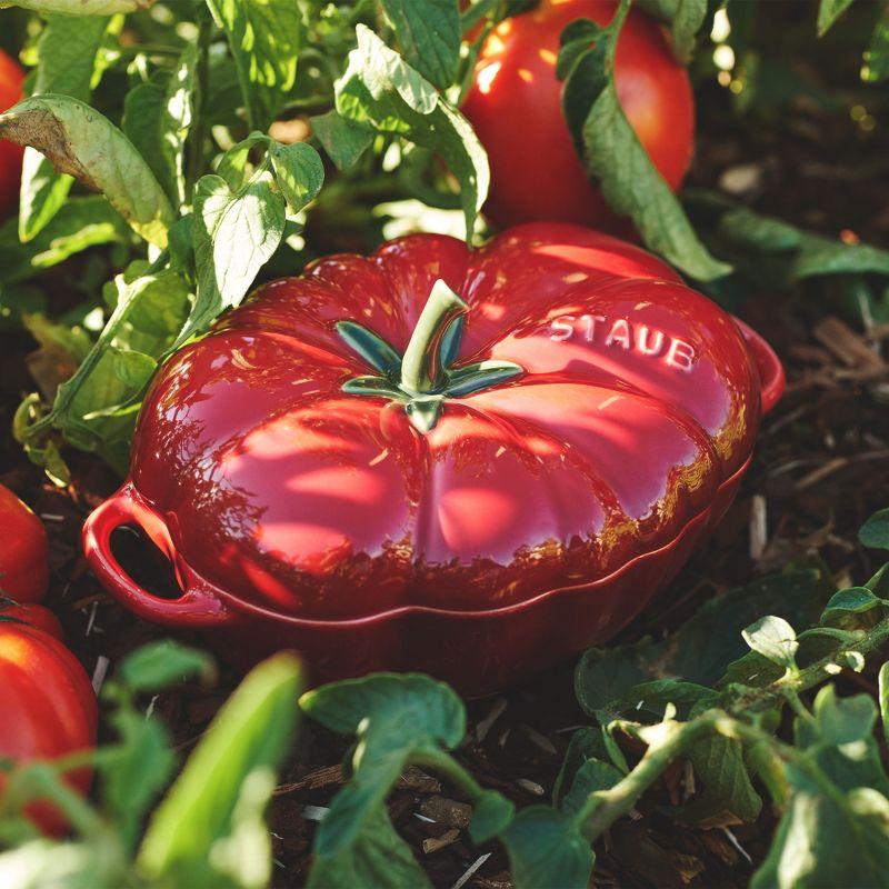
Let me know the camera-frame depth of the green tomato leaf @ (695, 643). The depth is 52.3 cm.
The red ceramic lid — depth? About 45.8 cm.
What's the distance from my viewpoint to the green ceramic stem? I'd say 47.1 cm.
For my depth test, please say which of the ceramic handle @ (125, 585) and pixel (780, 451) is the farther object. pixel (780, 451)
